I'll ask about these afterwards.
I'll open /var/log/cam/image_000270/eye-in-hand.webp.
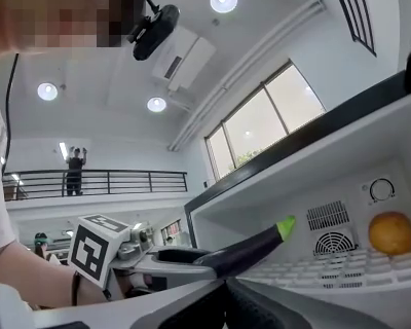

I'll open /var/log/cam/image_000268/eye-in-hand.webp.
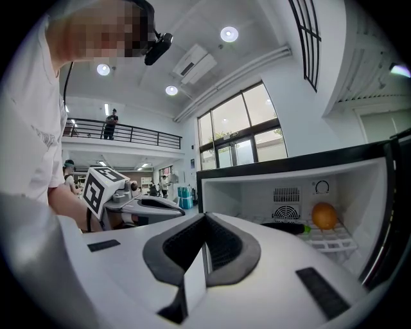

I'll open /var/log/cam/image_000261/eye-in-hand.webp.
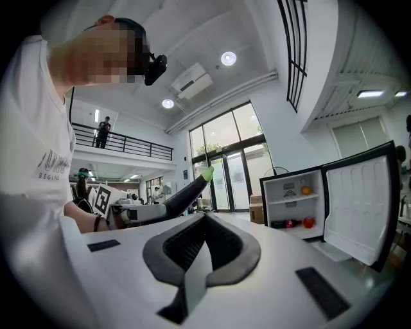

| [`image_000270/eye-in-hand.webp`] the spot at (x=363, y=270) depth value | 10.7 centimetres |
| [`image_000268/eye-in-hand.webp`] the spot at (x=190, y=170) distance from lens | 457.1 centimetres |
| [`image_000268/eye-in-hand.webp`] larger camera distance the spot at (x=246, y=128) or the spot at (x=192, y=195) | the spot at (x=192, y=195) |
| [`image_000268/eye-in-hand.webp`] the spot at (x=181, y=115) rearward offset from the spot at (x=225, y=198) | 450.1 centimetres |
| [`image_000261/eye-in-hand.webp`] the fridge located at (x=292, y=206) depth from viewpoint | 57.6 centimetres |
